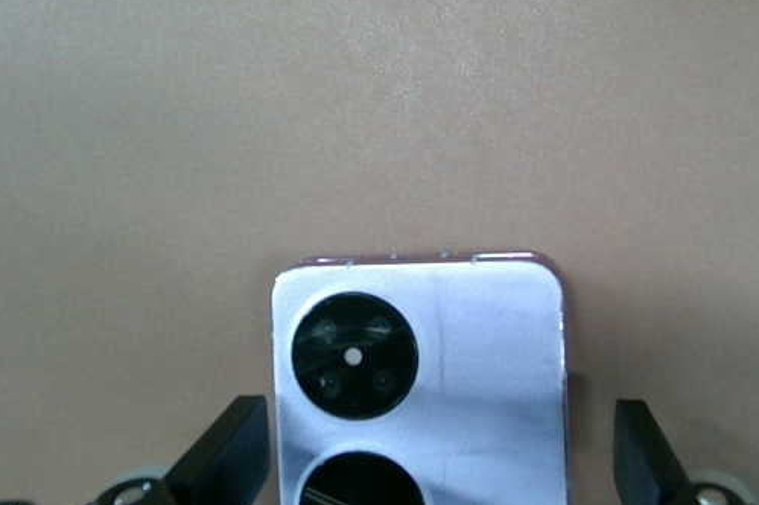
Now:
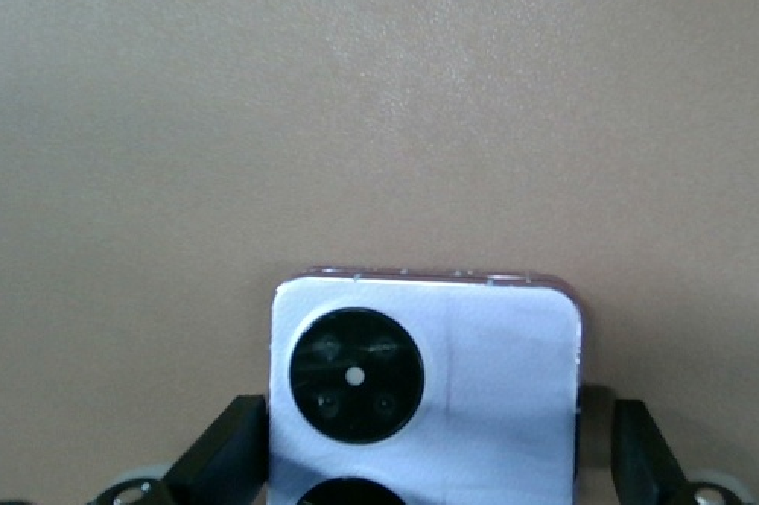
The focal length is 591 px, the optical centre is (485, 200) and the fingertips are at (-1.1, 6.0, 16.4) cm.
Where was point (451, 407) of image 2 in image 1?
[446, 380]
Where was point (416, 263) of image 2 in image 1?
[421, 248]
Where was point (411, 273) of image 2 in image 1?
[400, 257]
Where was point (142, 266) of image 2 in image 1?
[166, 249]
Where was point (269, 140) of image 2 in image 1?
[287, 130]
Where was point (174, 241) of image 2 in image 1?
[196, 225]
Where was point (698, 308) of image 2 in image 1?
[695, 290]
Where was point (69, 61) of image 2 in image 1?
[95, 53]
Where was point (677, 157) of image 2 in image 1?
[676, 147]
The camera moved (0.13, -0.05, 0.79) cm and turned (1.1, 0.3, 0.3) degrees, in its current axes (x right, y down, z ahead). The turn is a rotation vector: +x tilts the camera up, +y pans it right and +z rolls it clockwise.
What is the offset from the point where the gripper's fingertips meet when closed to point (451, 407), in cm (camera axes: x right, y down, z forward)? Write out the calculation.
Match in image 1: (446, 380)
Lens distortion: small, but the shift is too small to rely on once the turn is undone
Depth by eye ≈ 13.5 cm
Right of the camera = (x − centre x) × depth / focal length = (451 − 485) × 13.5 / 591 = -0.8 cm
Down from the camera = (y − centre y) × depth / focal length = (407 − 200) × 13.5 / 591 = 4.7 cm
Offset = (right, down, depth) − fingertips = (-0.8, 4.7, 13.5) − (-1.1, 6.0, 16.4) = (0.3, -1.3, -2.9) cm
Would closing now pinch that exact spot? maybe
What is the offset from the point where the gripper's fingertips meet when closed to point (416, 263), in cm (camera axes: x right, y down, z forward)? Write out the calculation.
Match in image 1: (421, 248)
Lens distortion: small
Without the rotation = (421, 248) rotated by (-1.1, -0.3, -0.3) degrees = (418, 260)
Parallax in y = 260 − 263 = -3 px, too small to triangulate
Depth by eye ≈ 15.6 cm
Right of the camera = (x − centre x) × depth / focal length = (416 − 485) × 15.6 / 591 = -1.8 cm
Down from the camera = (y − centre y) × depth / focal length = (263 − 200) × 15.6 / 591 = 1.7 cm
Offset = (right, down, depth) − fingertips = (-1.8, 1.7, 15.6) − (-1.1, 6.0, 16.4) = (-0.7, -4.3, -0.8) cm
Would closing now pinch that exact spot? no
